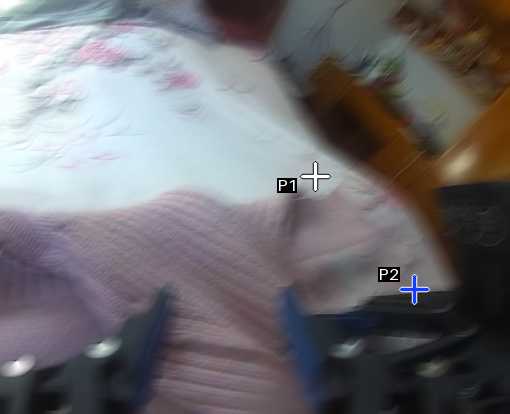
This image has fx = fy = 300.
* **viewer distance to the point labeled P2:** 17in
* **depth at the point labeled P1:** 22in
